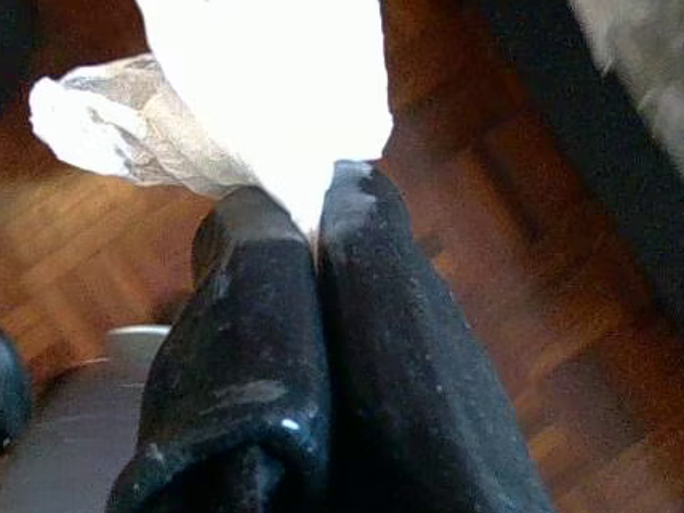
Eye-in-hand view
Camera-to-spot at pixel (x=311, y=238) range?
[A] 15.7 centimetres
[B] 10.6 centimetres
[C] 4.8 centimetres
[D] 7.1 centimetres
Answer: [D] 7.1 centimetres
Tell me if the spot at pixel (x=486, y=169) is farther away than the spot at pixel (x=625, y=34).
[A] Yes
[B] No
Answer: [A] Yes
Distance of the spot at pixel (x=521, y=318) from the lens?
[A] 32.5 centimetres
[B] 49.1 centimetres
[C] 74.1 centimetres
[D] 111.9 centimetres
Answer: [C] 74.1 centimetres
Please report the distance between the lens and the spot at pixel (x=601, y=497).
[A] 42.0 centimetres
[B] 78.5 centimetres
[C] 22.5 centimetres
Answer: [B] 78.5 centimetres
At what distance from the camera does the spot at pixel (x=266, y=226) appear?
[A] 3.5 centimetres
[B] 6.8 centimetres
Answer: [B] 6.8 centimetres
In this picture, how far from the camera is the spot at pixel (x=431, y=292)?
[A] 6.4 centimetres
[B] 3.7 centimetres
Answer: [A] 6.4 centimetres
